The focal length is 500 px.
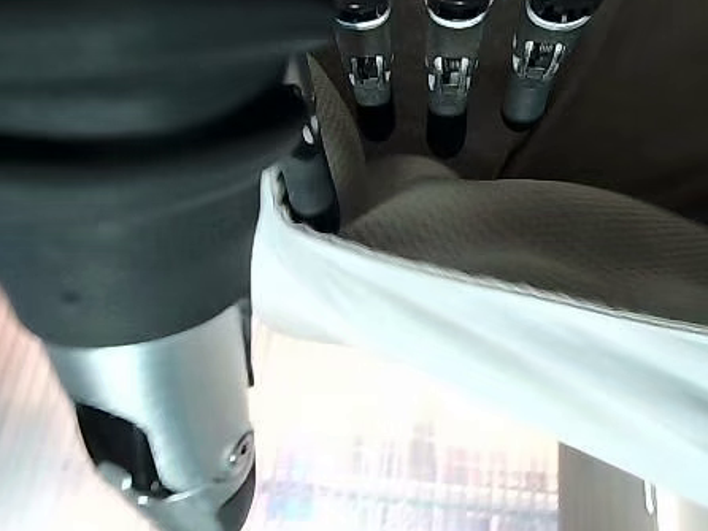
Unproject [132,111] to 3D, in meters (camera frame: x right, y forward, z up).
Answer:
(-0.049, 0.116, 0.034)

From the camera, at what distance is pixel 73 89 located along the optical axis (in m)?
0.111

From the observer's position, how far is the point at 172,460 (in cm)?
22.4

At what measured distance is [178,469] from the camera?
229 millimetres

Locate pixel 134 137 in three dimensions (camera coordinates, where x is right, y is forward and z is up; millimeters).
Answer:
(-51, 121, 30)

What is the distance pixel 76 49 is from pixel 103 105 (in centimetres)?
1.3

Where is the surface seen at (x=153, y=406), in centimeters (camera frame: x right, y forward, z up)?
(-7.7, 19.9, -5.5)

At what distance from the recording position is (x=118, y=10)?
10.1cm

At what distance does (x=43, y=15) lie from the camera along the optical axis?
0.327ft

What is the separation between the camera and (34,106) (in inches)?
4.53

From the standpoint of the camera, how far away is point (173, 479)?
0.762ft

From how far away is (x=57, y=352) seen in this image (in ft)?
0.594

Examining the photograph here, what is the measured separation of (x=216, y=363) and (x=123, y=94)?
119 mm

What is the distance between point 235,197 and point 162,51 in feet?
0.166

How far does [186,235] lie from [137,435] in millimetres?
103

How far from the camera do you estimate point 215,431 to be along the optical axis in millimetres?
228

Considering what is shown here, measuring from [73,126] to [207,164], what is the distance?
2.9 centimetres
